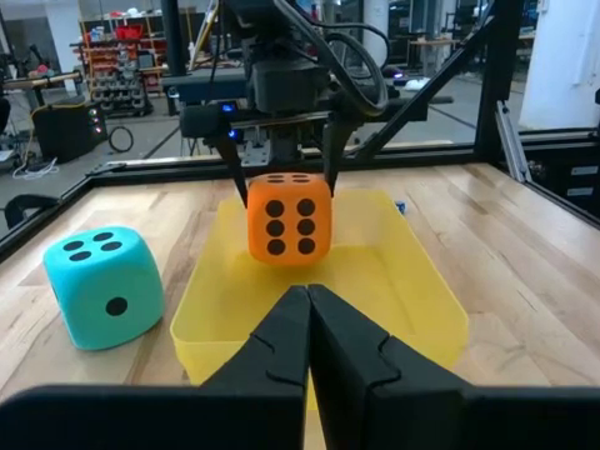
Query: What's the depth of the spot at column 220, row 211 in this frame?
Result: 17 in.
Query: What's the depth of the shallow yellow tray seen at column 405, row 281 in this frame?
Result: 15 in.
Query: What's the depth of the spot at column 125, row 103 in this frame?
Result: 194 in.
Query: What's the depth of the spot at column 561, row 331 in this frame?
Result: 13 in.
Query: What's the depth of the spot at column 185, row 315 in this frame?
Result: 11 in.
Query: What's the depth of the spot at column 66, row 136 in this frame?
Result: 166 in.
